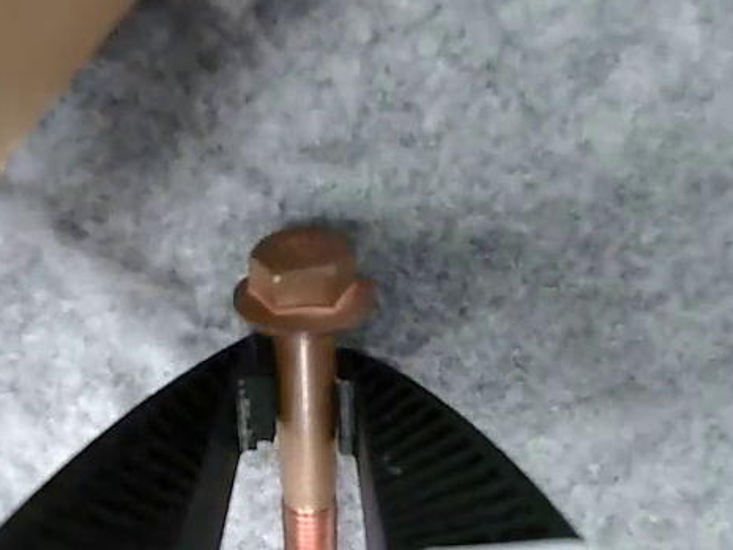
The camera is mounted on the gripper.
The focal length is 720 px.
Operator: Given the spot at pixel x=413, y=468 and the spot at pixel x=557, y=492, return the one closer to the camera.
(A) the spot at pixel x=413, y=468
(B) the spot at pixel x=557, y=492
Robot: A
Operator: What depth would a depth sensor at the camera report for the copper bolt at x=308, y=438?
(A) 25.8 cm
(B) 5.5 cm
(C) 11.9 cm
(D) 56.1 cm
Robot: C
Operator: From the viewpoint of this shot, is the spot at pixel x=494, y=252 under 6 cm away?
(A) No
(B) Yes
Robot: A
Operator: Say how far the spot at pixel x=722, y=200 is from the copper bolt at x=308, y=438.
(A) 13.0 cm
(B) 4.0 cm
(C) 7.2 cm
Robot: C
